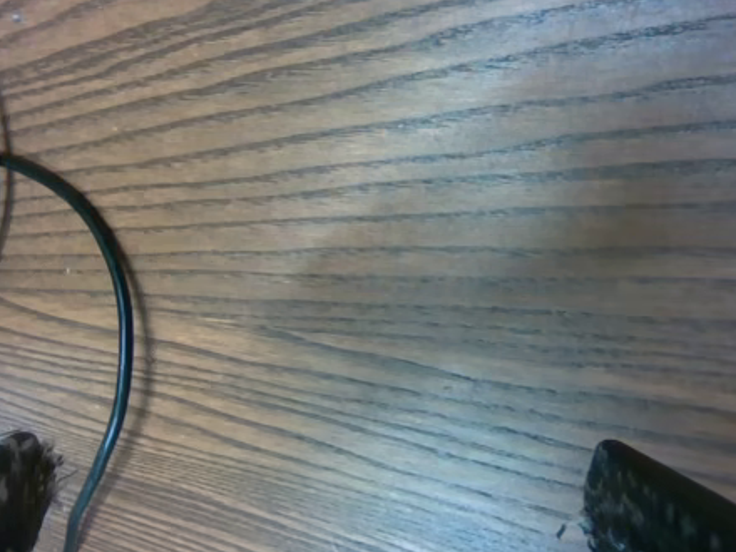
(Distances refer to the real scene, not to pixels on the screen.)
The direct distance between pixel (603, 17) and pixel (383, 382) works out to 4.3 in.
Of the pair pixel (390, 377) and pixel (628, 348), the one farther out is pixel (390, 377).
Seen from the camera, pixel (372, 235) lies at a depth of 6.1 in.
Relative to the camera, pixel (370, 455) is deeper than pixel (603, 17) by 1.9 in.
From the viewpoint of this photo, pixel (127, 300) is 7.4 in away.
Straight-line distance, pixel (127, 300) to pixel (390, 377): 3.8 in.
